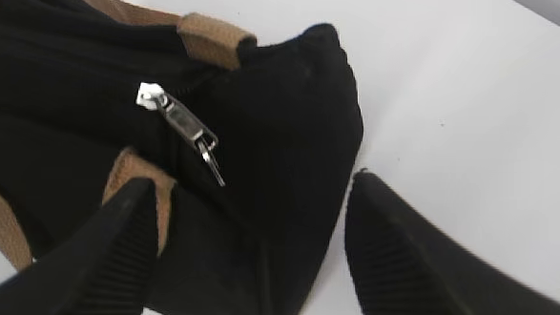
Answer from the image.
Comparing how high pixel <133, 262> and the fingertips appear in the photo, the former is lower.
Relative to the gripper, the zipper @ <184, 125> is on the left.
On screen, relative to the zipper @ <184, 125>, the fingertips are lower.
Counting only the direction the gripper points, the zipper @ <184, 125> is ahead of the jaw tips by 54 millimeters.
